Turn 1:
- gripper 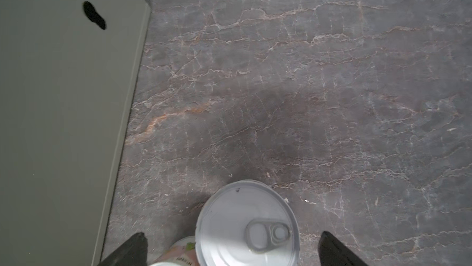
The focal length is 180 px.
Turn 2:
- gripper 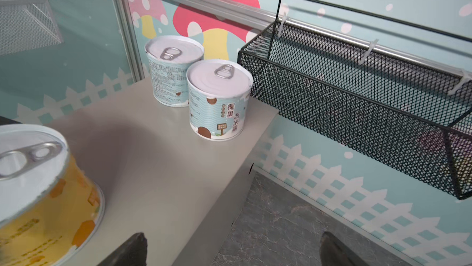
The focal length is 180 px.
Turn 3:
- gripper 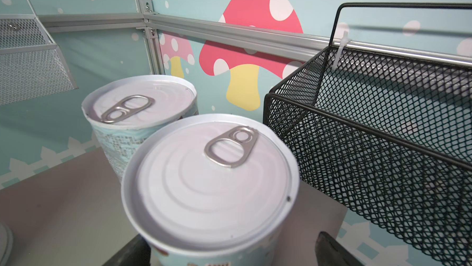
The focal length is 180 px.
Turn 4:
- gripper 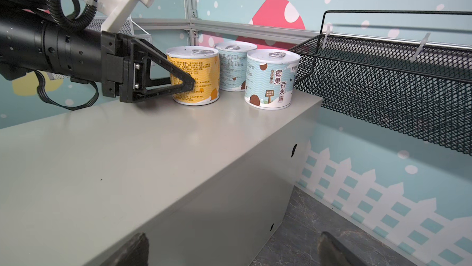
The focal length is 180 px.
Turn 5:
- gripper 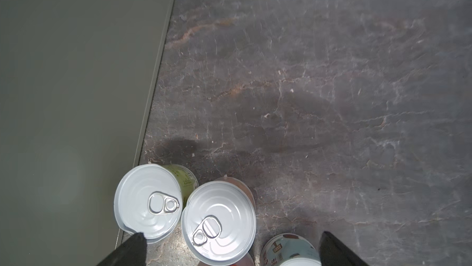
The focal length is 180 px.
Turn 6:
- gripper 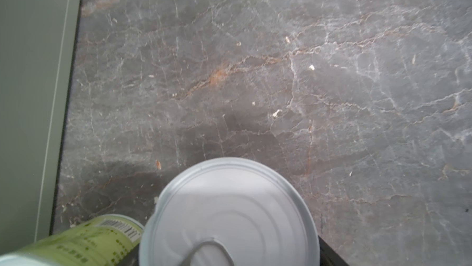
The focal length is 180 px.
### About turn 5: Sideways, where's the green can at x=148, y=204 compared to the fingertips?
Around 8.6 cm left.

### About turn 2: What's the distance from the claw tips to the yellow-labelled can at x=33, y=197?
Around 10.7 cm, I'd say.

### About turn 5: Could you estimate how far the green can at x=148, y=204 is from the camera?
18.4 cm, roughly.

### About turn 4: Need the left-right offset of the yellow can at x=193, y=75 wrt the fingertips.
4.9 cm left to line up with the yellow can at x=193, y=75.

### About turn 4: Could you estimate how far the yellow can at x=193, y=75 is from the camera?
Depth: 23.7 cm.

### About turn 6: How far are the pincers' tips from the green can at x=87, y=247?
7.3 cm from the fingertips.

